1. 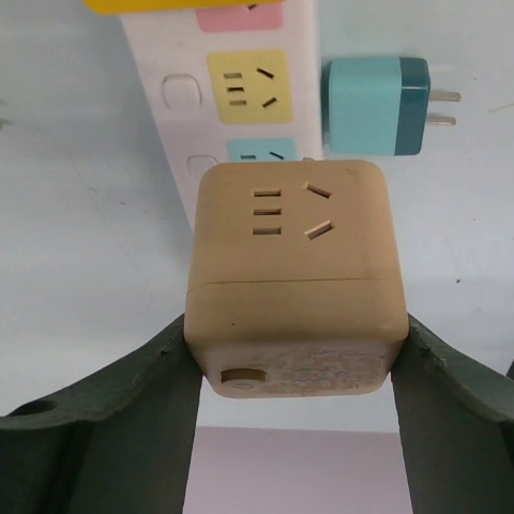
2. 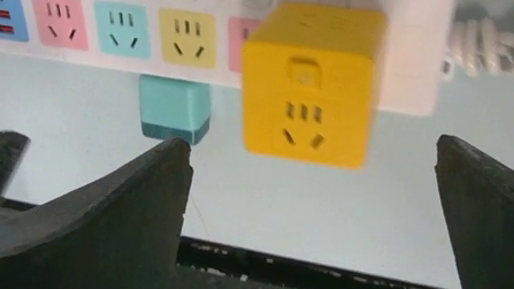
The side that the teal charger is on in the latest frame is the left.
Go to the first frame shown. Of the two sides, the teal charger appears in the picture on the right.
